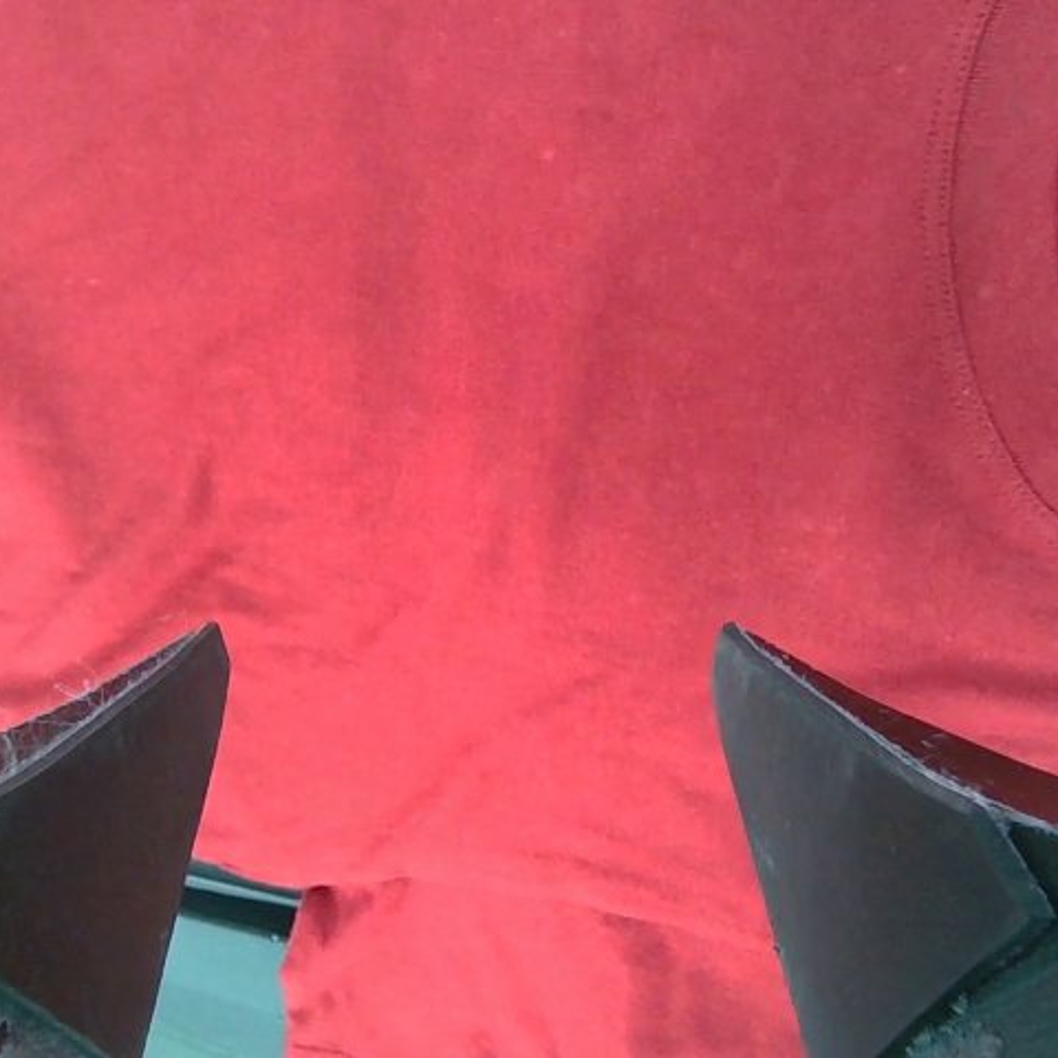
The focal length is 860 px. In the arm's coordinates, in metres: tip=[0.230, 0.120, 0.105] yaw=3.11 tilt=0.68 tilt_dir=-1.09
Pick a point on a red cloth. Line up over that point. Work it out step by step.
Red cloth: pixel (474, 353)
Spot straight below the gripper: (598, 516)
Gap right in the image ≈ -0.035 m
Gap up in the image ≈ 0.043 m
Image right, in the arm's axes = (cos(yaw), sin(yaw)) = (cos(3.11), sin(3.11)) = (-1.000, 0.032)
Image up, in the arm's axes = (-sin(yaw), cos(yaw)) = (-0.032, -1.000)
Move = gap right · image right + gap up · image up = -0.035 · (-1.000, 0.032) + 0.043 · (-0.032, -1.000) = (0.034, -0.044) m
Target = tip + move = (0.230, 0.120) + (0.034, -0.044) = (0.264, 0.076) m
Distance to move = √(0.034² + (-0.044)²) = 0.056 m
Lined up before moving (within 0.02 m)? 0.056 ≥ 0.02, so no
